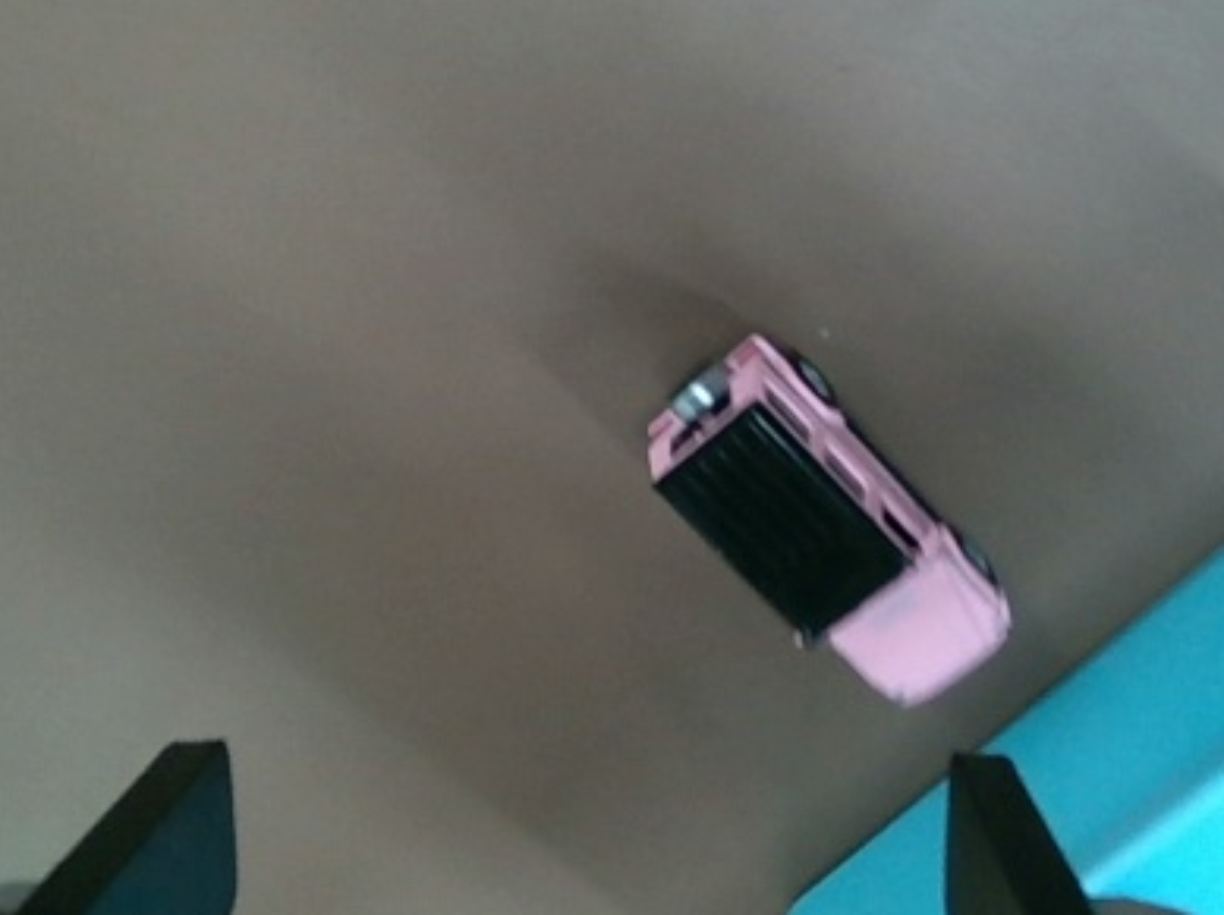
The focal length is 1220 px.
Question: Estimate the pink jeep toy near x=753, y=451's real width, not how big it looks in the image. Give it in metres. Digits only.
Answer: 0.054

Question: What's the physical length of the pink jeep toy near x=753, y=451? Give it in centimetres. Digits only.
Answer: 12.2

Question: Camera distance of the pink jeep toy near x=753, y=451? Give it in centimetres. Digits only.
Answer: 34.3

